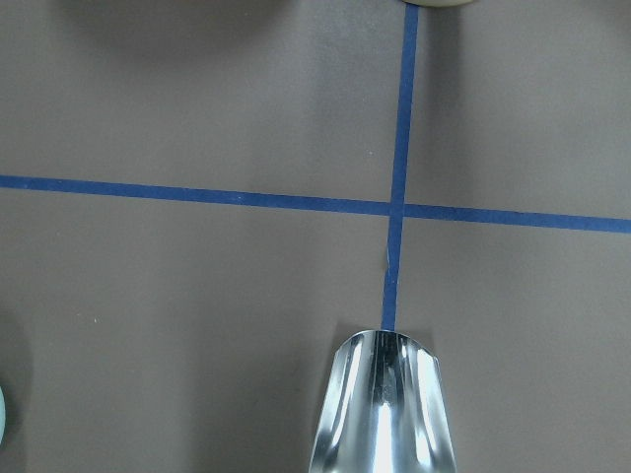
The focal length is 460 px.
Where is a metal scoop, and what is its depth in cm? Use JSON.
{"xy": [385, 418], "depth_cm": 30.3}
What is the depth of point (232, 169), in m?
0.346
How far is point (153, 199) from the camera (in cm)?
34.8
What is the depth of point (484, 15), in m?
0.341
